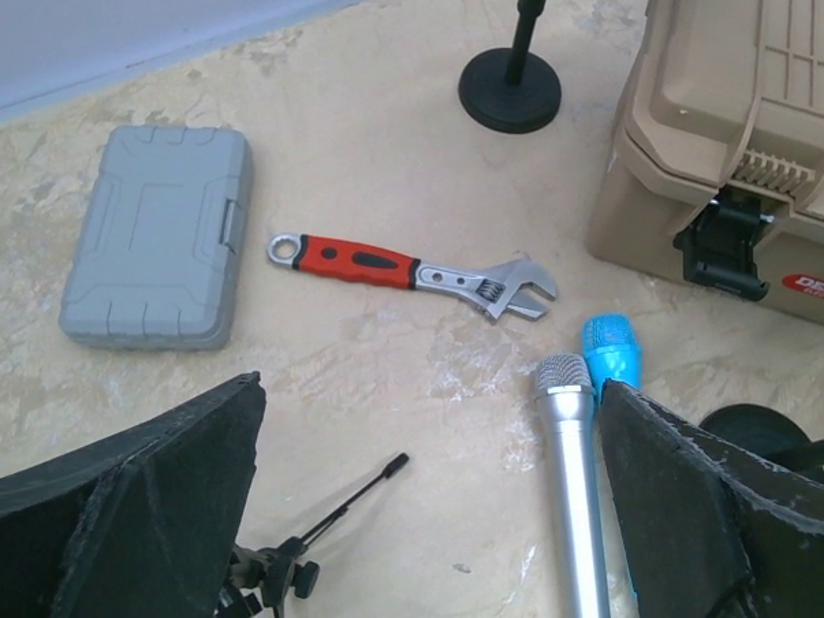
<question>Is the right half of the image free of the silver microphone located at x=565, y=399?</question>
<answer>no</answer>
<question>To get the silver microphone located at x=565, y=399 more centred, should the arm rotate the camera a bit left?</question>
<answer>no</answer>
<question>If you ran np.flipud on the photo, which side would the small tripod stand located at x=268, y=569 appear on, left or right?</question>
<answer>left</answer>
